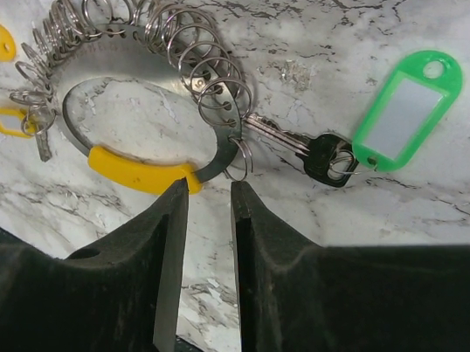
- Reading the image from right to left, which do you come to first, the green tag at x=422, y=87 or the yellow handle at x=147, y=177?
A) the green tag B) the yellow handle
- A) the green tag
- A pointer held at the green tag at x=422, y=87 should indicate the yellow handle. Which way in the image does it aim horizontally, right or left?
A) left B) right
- A) left
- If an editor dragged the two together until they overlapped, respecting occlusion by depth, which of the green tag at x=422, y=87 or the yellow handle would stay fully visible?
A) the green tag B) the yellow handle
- A) the green tag
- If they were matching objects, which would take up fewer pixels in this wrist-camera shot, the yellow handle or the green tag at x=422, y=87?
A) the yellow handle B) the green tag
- A) the yellow handle
